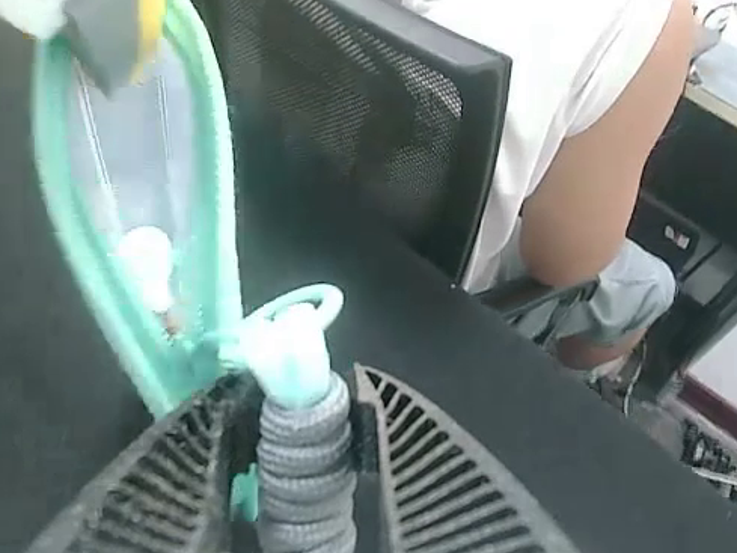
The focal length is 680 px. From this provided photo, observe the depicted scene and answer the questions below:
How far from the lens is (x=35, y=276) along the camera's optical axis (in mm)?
367

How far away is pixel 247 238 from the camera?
437mm

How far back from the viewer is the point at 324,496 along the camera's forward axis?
12.4 cm

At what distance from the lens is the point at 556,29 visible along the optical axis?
46.1 cm

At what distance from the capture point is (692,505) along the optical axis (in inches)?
16.09

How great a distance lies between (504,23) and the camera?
0.463 m

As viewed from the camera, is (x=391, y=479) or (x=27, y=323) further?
(x=27, y=323)

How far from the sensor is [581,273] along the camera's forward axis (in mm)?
616

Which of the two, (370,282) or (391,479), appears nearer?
(391,479)

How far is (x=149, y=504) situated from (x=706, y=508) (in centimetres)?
40.9

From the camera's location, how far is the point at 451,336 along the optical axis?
1.446 feet

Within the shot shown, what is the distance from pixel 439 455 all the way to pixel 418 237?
41.0cm

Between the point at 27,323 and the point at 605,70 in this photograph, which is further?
the point at 605,70

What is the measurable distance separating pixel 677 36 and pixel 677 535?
33.9 cm

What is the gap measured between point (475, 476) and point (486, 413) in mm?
319

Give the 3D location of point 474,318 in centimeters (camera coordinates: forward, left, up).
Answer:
(45.7, -7.1, -2.8)

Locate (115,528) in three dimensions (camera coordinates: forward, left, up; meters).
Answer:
(0.087, 0.032, -0.032)
